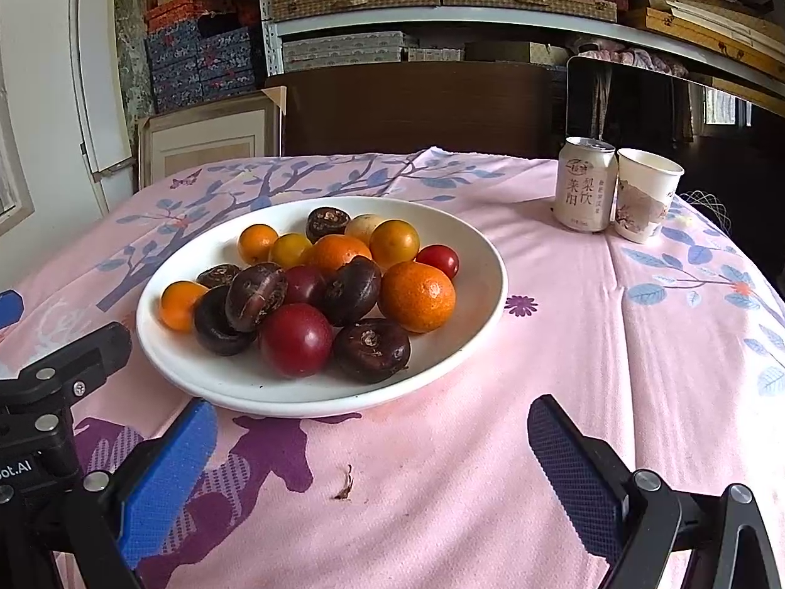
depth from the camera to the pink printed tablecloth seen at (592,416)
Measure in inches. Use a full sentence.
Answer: From where the picture was taken, the pink printed tablecloth seen at (592,416) is about 7.0 in away.
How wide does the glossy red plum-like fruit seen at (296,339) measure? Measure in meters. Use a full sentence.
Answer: The real width of the glossy red plum-like fruit seen at (296,339) is roughly 0.038 m.
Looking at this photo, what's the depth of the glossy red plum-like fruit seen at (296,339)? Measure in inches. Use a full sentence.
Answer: The camera is separated from the glossy red plum-like fruit seen at (296,339) by 7.6 in.
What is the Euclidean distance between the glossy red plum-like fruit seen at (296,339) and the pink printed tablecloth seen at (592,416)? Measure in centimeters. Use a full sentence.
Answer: The pink printed tablecloth seen at (592,416) lies at a distance from the glossy red plum-like fruit seen at (296,339) of about 16.3 cm.
